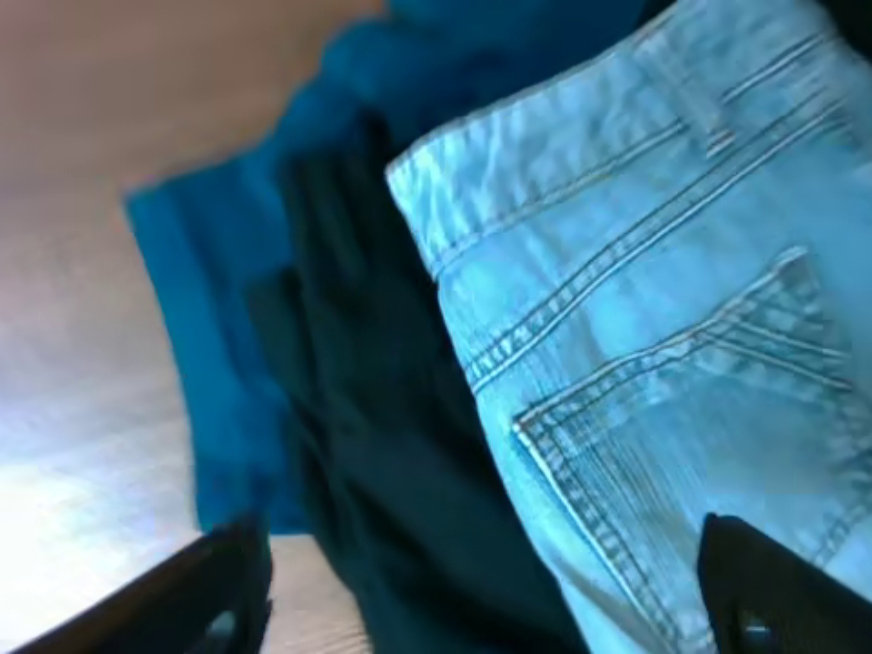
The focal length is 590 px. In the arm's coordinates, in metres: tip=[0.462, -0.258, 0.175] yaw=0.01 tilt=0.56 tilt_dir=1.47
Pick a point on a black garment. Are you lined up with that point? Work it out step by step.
Black garment: pixel (436, 564)
Spot straight below the gripper: (473, 461)
Offset right in the picture ≈ -0.013 m
Offset up in the picture ≈ -0.040 m
Picture right, in the arm's axes = (cos(yaw), sin(yaw)) = (cos(0.01), sin(0.01)) = (1.000, 0.010)
Picture up, in the arm's axes = (-sin(yaw), cos(yaw)) = (-0.010, 1.000)
Move = offset right * picture right + offset up * picture up = -0.013 * (1.000, 0.010) + (-0.040) * (-0.010, 1.000) = (-0.013, -0.040) m
Target = tip + move = (0.462, -0.258) + (-0.013, -0.040) = (0.449, -0.298) m
Length of the move = sqrt((-0.013)^2 + (-0.040)^2) = 0.042 m
Lined up (within 0.02 m)? 0.042 >= 0.02, so no
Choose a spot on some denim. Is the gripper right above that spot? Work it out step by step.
Denim: pixel (760, 342)
Spot straight below the gripper: (473, 461)
Offset right in the picture ≈ 0.108 m
Offset up in the picture ≈ 0.046 m
Picture right, in the arm's axes = (cos(yaw), sin(yaw)) = (cos(0.01), sin(0.01)) = (1.000, 0.010)
Picture up, in the arm's axes = (-sin(yaw), cos(yaw)) = (-0.010, 1.000)
Move = offset right * picture right + offset up * picture up = 0.108 * (1.000, 0.010) + 0.046 * (-0.010, 1.000) = (0.108, 0.047) m
Target = tip + move = (0.462, -0.258) + (0.108, 0.047) = (0.570, -0.211) m
Length of the move = sqrt(0.108^2 + 0.047^2) = 0.118 m
Lined up (within 0.02 m)? 0.118 >= 0.02, so no
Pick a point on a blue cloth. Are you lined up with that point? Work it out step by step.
Blue cloth: pixel (420, 66)
Spot straight below the gripper: (473, 461)
Offset right in the picture ≈ -0.025 m
Offset up in the picture ≈ 0.165 m
Picture right, in the arm's axes = (cos(yaw), sin(yaw)) = (cos(0.01), sin(0.01)) = (1.000, 0.010)
Picture up, in the arm's axes = (-sin(yaw), cos(yaw)) = (-0.010, 1.000)
Move = offset right * picture right + offset up * picture up = -0.025 * (1.000, 0.010) + 0.165 * (-0.010, 1.000) = (-0.027, 0.165) m
Target = tip + move = (0.462, -0.258) + (-0.027, 0.165) = (0.435, -0.093) m
Length of the move = sqrt((-0.027)^2 + 0.165^2) = 0.167 m
Lined up (within 0.02 m)? 0.167 >= 0.02, so no
